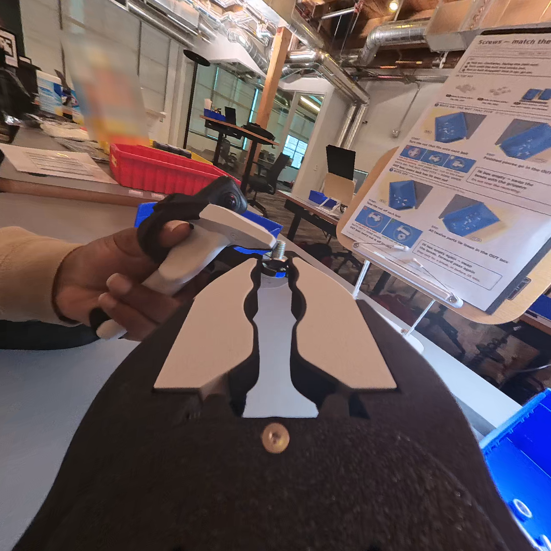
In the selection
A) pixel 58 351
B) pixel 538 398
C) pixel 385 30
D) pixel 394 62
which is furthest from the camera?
pixel 394 62

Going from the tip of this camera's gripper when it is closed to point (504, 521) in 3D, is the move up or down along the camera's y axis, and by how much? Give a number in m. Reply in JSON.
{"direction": "down", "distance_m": 0.053}

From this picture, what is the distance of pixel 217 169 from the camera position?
3.457 feet

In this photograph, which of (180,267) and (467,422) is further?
(180,267)

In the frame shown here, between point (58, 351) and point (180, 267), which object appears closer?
point (180, 267)

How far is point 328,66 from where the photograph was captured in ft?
12.059

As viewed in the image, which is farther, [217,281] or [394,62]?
[394,62]

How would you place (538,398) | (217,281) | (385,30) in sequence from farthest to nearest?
1. (385,30)
2. (538,398)
3. (217,281)

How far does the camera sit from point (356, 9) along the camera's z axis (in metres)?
2.931

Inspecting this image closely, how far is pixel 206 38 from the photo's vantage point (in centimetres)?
497.5

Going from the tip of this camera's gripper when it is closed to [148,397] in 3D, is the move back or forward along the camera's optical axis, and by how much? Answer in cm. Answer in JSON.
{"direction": "back", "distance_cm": 8.3}

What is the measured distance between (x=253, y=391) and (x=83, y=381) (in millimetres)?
184

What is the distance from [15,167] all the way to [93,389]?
0.691 metres

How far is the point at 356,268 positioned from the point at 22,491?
3365 mm

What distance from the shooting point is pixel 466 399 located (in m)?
0.422

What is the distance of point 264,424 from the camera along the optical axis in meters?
0.052

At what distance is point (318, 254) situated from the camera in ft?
8.039

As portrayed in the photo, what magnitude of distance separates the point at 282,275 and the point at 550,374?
101.42 inches

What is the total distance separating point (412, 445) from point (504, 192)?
1.625ft

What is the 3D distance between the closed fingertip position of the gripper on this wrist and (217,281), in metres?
0.047

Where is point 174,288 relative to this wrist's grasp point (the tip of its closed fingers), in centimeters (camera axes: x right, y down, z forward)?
(-7.7, 1.8, 3.3)

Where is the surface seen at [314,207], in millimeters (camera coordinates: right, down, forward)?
(375, -643, 2198)

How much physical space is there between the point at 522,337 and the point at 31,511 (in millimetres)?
1849

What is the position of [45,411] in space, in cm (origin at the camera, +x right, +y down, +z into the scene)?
(-20.7, 12.3, 20.9)

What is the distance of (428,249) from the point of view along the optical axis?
41.7 cm

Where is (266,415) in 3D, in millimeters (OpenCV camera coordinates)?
(-11, 165, 274)

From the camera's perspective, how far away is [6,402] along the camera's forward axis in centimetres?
20.5
